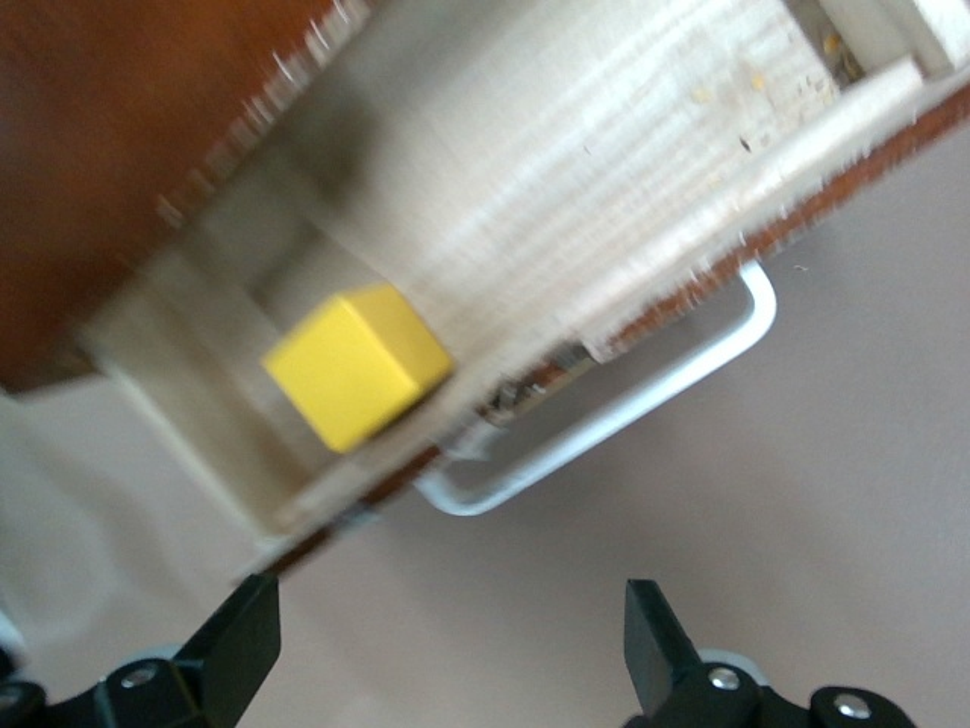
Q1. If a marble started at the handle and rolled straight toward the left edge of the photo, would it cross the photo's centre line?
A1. yes

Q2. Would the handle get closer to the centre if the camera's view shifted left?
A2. no

